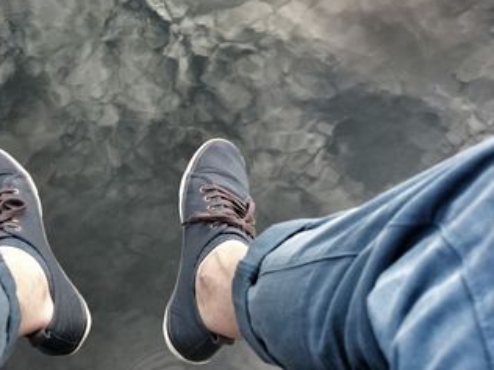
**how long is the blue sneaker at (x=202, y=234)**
The length of the blue sneaker at (x=202, y=234) is about 0.28 m.

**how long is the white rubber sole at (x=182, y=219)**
The length of the white rubber sole at (x=182, y=219) is about 0.28 m.

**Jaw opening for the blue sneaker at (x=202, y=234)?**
The real-world width of the blue sneaker at (x=202, y=234) is close to 0.08 m.

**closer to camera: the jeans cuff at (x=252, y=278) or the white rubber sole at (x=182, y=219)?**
Looking at the jeans cuff at (x=252, y=278) and the white rubber sole at (x=182, y=219), what sits nearer the lens is the jeans cuff.

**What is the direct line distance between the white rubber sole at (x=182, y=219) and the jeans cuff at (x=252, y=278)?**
The distance from the white rubber sole at (x=182, y=219) to the jeans cuff at (x=252, y=278) is 0.26 m.

